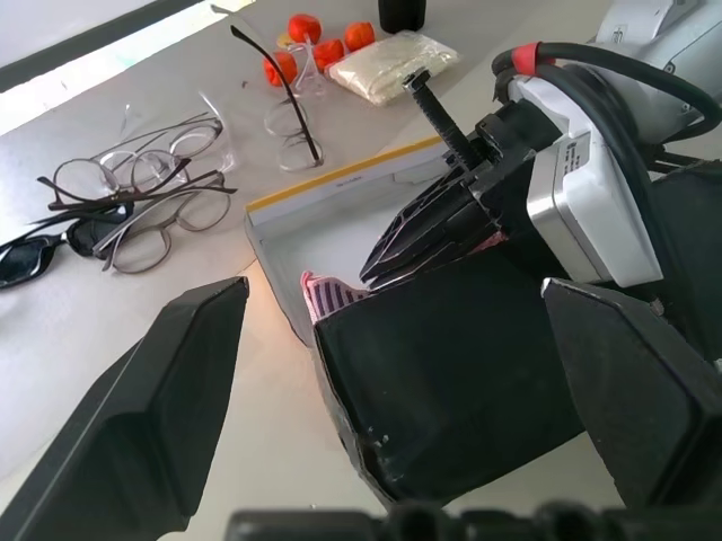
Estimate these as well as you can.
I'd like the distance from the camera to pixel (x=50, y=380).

~317 mm

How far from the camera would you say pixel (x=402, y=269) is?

~222 mm

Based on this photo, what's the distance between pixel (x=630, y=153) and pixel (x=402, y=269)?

~110 mm

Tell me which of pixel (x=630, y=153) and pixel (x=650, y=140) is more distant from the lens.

Pixel (x=650, y=140)

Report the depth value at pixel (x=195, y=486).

~73 mm

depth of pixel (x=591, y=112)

~155 mm

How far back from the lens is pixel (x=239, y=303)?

~97 mm

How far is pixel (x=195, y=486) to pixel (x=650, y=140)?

~218 mm

